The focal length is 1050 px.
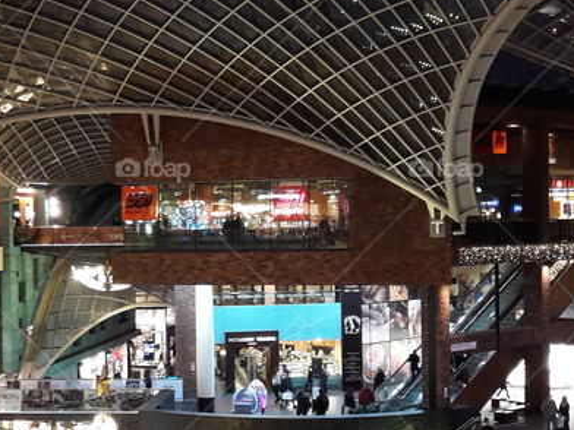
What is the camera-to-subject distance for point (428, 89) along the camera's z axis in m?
38.8

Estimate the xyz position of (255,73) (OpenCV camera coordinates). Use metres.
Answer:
(-1.26, -5.44, 41.18)

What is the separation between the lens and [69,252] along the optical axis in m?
60.2

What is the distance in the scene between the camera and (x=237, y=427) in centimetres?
3992

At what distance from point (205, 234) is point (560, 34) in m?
18.7

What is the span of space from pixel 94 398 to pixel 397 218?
552 inches

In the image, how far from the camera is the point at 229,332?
54.9 m

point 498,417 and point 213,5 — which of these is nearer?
point 213,5

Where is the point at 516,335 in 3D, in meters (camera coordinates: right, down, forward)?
(9.95, 5.36, 48.29)

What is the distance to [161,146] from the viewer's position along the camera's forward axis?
141 feet

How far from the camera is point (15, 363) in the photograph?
2532 inches

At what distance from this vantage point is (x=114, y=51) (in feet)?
135

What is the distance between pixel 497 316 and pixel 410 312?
8.27 meters

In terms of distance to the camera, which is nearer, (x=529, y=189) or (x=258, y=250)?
(x=258, y=250)

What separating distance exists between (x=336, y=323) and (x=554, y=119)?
14692 millimetres

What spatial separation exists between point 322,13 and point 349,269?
10164mm

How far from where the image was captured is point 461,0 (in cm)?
3516

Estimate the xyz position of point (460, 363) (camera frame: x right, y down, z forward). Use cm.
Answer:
(739, 646, 4699)

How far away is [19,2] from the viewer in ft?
127

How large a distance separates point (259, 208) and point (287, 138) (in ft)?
9.94
